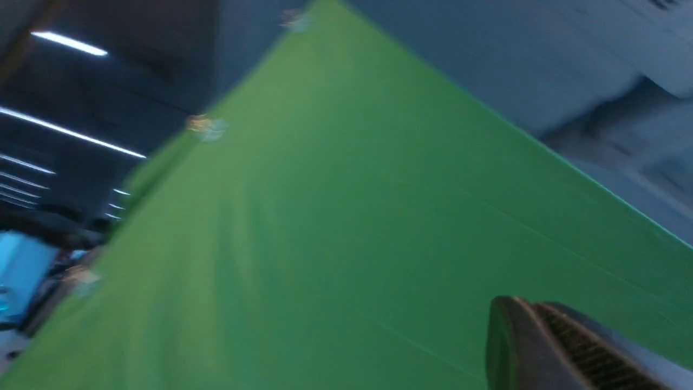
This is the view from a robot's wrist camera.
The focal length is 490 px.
How far is it from point (2, 108) over to point (61, 153)? Report lengths in m. Reply in plain English.
approx 0.44m
Which is the far one, point (651, 186) or point (15, 185)? Reply in plain English.
Probably point (15, 185).
If you measured straight from point (641, 188) to point (8, 160) with a ruler, what would you get? Report lengths in m. Reply in plain English.
Looks like 3.79m.
Estimate depth: point (639, 185). Report lengths in m. Reply in plain English.
The depth is 1.78m.
does point (2, 108) exceed 2m in distance from the camera
Return a boolean.
true
Measure point (651, 186) to point (15, 185), straight line. Report lengths in m. Reply in plain English.
~3.79m
Looking at this photo, what's the depth of point (61, 153)? Report lengths in m. Reply in plain English.
About 3.31m.
